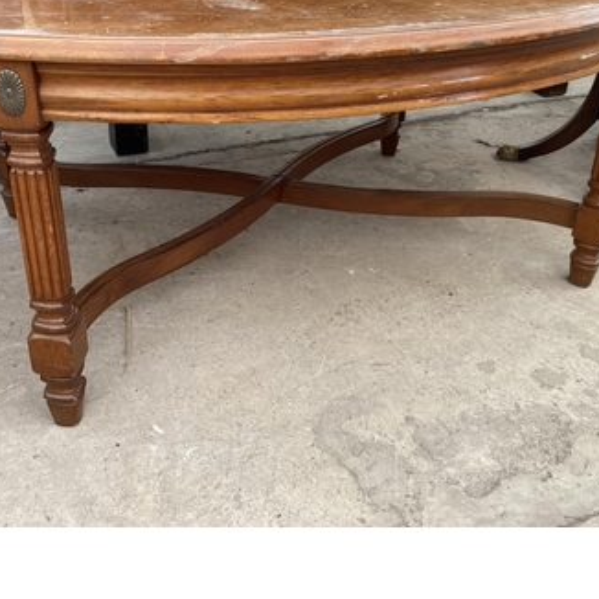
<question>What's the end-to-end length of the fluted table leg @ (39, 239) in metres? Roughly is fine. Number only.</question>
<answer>0.4</answer>
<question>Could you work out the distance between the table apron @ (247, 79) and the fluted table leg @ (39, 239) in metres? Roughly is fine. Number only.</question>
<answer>0.3</answer>
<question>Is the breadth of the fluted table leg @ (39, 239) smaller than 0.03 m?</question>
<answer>no</answer>
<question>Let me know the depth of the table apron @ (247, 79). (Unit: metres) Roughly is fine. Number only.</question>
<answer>1.2</answer>
